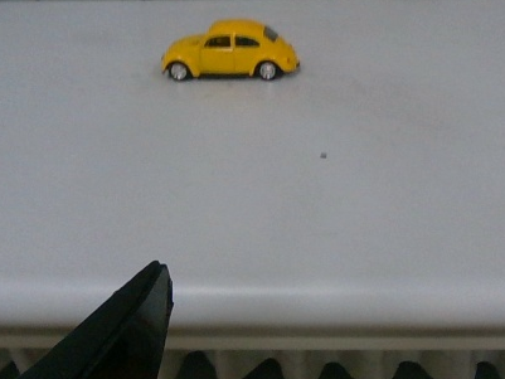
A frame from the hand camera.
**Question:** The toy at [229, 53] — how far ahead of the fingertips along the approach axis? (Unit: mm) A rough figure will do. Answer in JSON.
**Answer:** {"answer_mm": 376}

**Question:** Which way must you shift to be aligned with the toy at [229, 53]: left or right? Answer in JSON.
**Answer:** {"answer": "left"}

